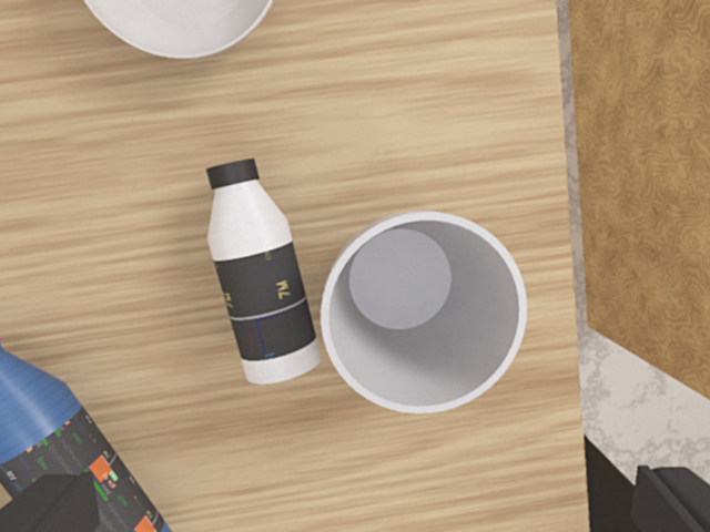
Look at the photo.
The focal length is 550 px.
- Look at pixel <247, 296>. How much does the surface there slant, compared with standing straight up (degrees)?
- 75 degrees
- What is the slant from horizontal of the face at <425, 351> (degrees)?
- 78 degrees
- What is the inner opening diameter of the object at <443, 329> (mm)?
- 100 millimeters
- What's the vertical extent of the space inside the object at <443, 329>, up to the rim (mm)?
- 93 millimeters
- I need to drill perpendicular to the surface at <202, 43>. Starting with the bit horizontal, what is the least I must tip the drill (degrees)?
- 50 degrees
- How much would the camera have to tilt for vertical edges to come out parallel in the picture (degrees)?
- 79 degrees
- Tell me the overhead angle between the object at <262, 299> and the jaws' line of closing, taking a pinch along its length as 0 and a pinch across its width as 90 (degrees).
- 78 degrees
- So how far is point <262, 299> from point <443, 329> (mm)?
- 122 millimeters
